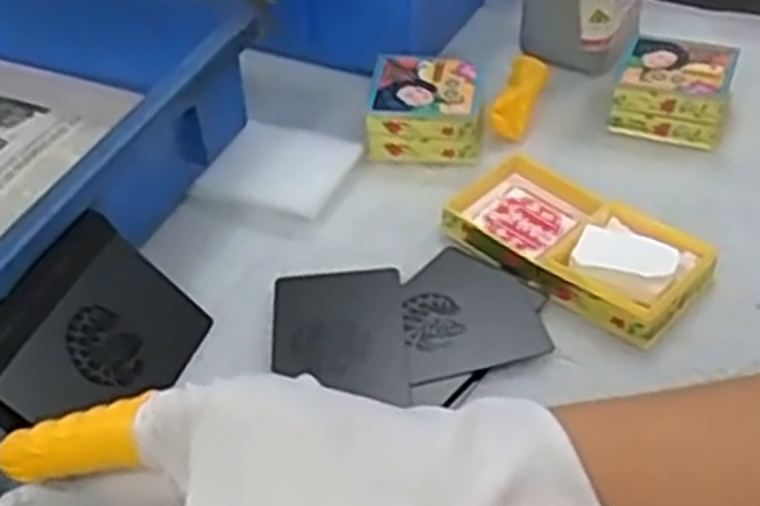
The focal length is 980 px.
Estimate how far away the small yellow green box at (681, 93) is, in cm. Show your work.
Opposite edges: (616, 85), (729, 106)
True size: about 5.9 cm
Size in the image = sqrt((729 - 616)^2 + (106 - 85)^2) = 115 px
Depth = focal length * true size / size in the image = 980 * 5.9 / 115 = 50.3 cm
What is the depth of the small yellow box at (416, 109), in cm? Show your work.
Opposite edges: (366, 114), (482, 114)
True size: about 5.9 cm
Size in the image = 482 - 366 = 116 px
Depth = focal length * true size / size in the image = 980 * 5.9 / 116 = 49.8 cm
